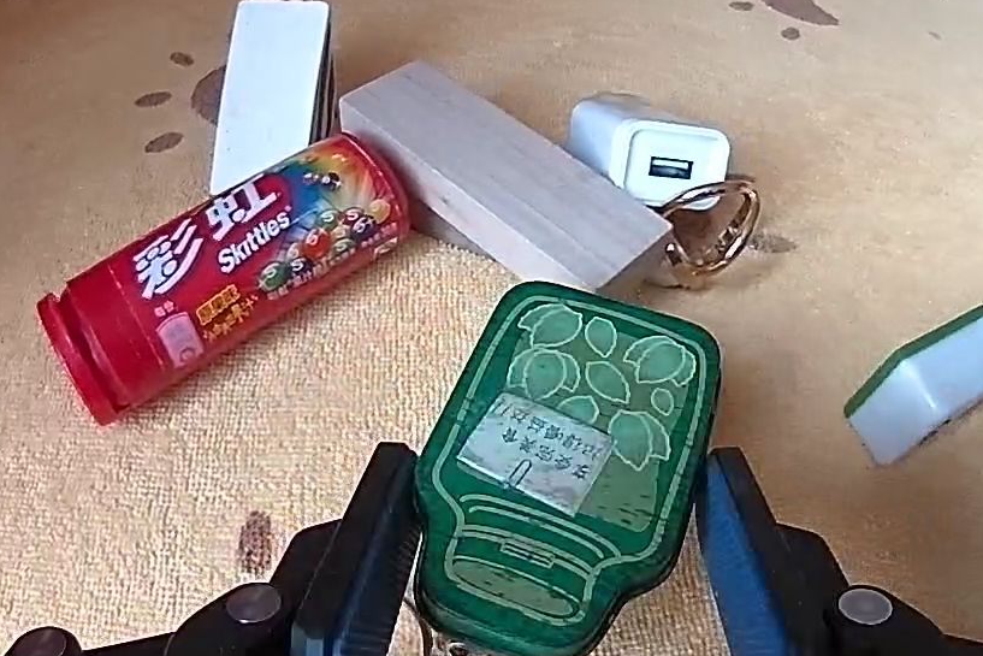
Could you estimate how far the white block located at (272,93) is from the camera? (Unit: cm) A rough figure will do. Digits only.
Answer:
19
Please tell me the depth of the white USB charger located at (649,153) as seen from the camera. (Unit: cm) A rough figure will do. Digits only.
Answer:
18
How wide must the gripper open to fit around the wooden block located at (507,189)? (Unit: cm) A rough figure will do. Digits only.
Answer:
3
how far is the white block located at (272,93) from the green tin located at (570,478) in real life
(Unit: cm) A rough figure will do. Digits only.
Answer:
14
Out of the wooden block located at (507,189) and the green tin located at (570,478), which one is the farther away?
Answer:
wooden block
